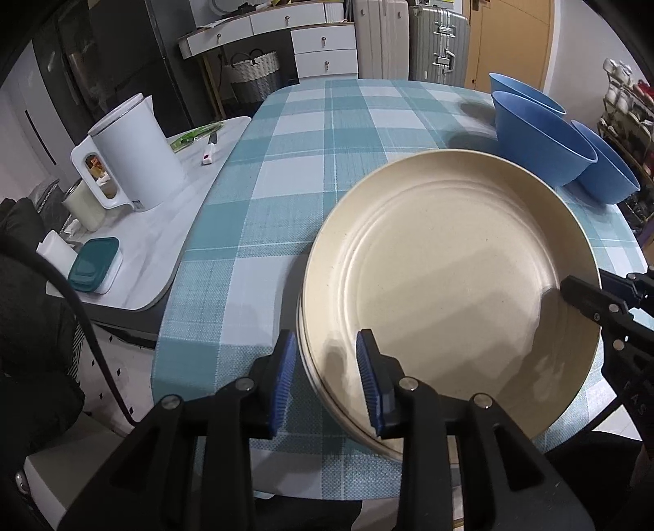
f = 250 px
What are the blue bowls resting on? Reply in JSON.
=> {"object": "blue bowls", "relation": "on", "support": "table with a checked tablecloth"}
What's the depth to point <309, 112>? Report lengths in centimeters.
=> ~36.7 centimetres.
The cream plates seen at <450, 293> vs point <301, 65>, which is nearer the lens?
=> The cream plates seen at <450, 293>.
Estimate the camera's range to point <180, 351>. Report lengths in centimeters.
=> ~16.9 centimetres.
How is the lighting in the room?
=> Bright, with soft shadows
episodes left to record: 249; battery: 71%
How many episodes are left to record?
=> There are 249 episodes left to record.
distance camera point <464, 109>
Report lengths in centimeters.
=> ~35.8 centimetres.
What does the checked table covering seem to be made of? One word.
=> Fabric
